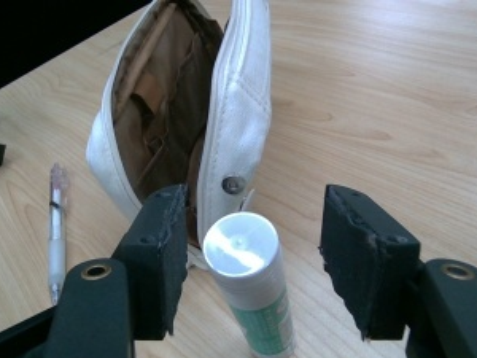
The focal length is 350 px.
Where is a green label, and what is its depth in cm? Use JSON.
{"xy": [266, 322], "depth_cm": 13.8}
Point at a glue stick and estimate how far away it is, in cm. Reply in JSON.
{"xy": [242, 249], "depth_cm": 9.8}
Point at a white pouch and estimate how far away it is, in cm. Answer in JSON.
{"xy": [182, 126], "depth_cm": 26.7}
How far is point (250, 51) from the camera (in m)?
0.174
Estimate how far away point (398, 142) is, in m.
0.255
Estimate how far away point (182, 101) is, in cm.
26.7
